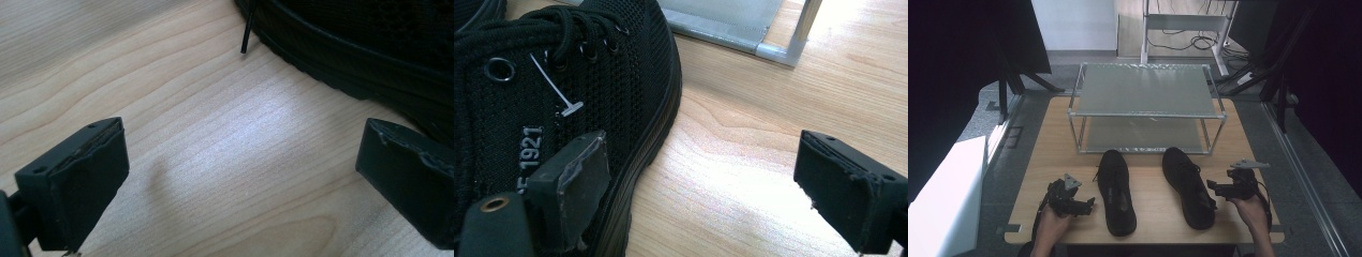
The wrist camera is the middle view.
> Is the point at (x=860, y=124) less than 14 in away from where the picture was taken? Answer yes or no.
Yes.
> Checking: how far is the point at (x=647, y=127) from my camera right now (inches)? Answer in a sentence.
The distance from the camera to the point at (x=647, y=127) is 5.5 in.
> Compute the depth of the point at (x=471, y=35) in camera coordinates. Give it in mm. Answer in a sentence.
The point at (x=471, y=35) appears at a camera distance of 76 mm.
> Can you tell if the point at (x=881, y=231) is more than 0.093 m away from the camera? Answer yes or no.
No.
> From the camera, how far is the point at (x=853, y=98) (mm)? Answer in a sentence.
Seen from the camera, the point at (x=853, y=98) lies at a depth of 179 mm.
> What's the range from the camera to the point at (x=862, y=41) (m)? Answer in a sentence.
The point at (x=862, y=41) appears at a camera distance of 0.205 m.
